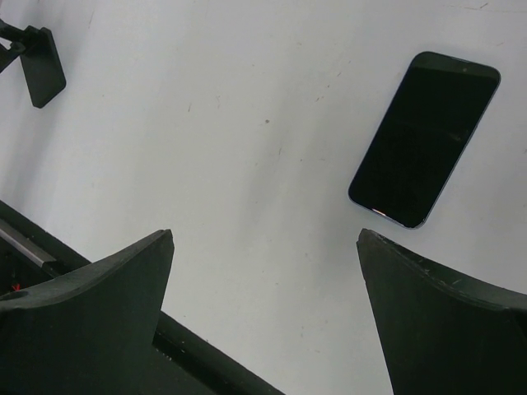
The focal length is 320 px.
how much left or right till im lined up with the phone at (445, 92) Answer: For the phone: 15.2 cm right.
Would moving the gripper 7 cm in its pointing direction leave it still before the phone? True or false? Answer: True
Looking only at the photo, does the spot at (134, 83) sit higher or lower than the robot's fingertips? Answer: In the photo, the spot at (134, 83) appears higher than the robot's fingertips.
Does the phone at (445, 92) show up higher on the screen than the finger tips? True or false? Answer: True.
